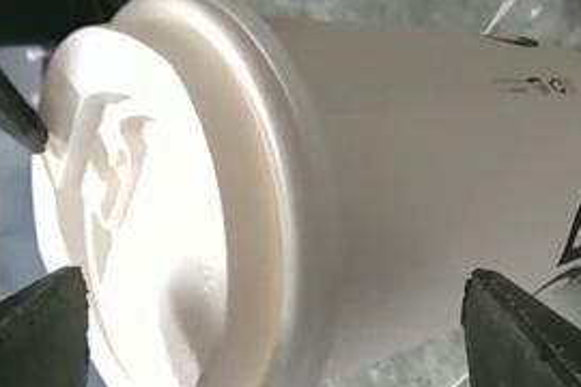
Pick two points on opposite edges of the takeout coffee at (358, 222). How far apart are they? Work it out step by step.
Physical size ≈ 7.3 cm
Opposite edges: (243, 6), (422, 340)
Size in the image = √((422 - 243)² + (340 - 6)²) = 379 px
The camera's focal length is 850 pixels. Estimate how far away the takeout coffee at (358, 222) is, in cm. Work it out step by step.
Depth = focal length · physical size / size in the image = 850 · 7.3 / 379 = 16.4 cm
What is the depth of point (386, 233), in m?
0.150
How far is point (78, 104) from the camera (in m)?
0.168
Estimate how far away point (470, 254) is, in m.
0.166
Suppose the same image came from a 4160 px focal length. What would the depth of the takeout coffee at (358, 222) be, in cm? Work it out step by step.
Depth = focal length · physical size / size in the image = 4160 · 7.3 / 379 = 80.1 cm
